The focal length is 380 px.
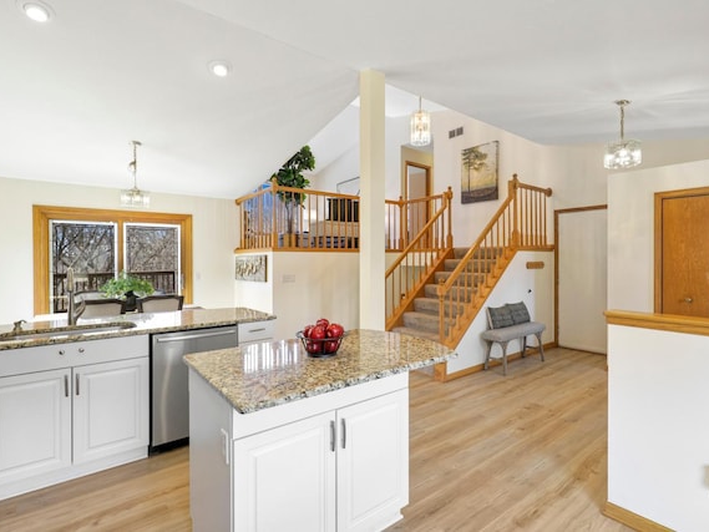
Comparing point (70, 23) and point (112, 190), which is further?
point (112, 190)

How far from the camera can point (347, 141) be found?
9134mm

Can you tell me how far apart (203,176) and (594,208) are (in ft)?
19.1

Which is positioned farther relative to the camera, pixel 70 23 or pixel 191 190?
pixel 191 190

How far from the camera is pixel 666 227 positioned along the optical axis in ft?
13.7

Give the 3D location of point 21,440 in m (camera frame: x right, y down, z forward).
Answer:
(-1.98, 1.04, 2.30)

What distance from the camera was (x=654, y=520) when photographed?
193 cm

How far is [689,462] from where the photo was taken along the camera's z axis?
1829 mm

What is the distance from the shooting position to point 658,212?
4.21 metres

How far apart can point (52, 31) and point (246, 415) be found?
3.10 meters

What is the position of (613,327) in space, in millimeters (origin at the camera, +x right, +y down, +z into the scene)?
(1481, 348, 2102)

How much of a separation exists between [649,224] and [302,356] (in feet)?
14.8

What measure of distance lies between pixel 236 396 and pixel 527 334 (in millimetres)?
4473

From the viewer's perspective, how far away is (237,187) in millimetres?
5923

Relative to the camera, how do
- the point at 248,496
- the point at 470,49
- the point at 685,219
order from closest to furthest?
the point at 248,496 → the point at 470,49 → the point at 685,219

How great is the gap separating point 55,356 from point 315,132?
134 inches

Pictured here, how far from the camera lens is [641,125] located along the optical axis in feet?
12.1

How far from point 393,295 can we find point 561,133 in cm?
334

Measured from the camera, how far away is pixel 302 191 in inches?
214

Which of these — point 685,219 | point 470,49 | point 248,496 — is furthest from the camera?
point 685,219

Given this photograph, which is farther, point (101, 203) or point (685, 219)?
point (101, 203)

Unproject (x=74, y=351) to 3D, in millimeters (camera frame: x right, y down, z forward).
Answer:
(-1776, 546, 2438)

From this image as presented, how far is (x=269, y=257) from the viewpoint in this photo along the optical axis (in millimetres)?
5196
